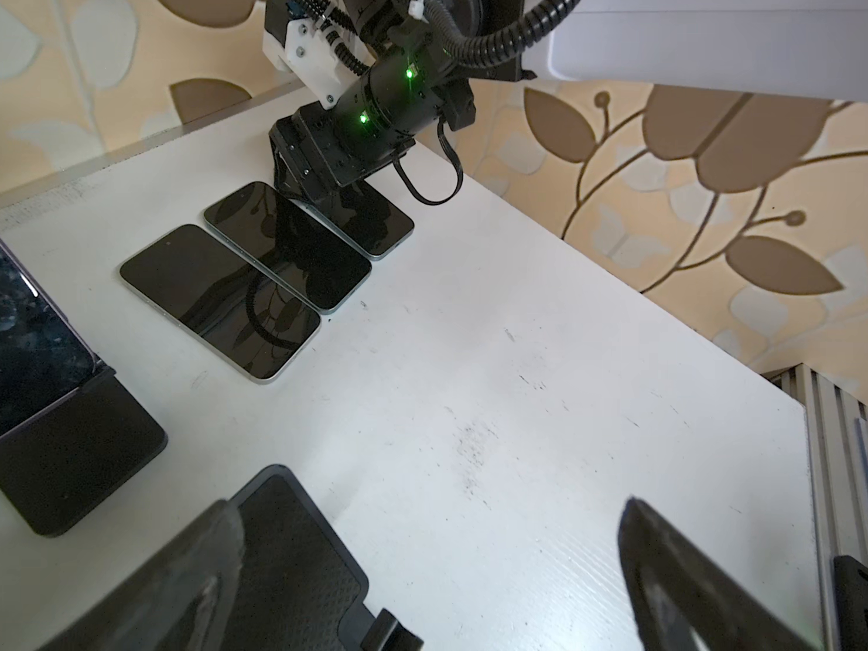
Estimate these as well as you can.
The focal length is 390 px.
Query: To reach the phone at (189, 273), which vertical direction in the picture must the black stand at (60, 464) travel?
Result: up
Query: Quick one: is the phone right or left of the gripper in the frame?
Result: left
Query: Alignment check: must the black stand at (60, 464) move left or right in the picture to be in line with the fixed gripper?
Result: right
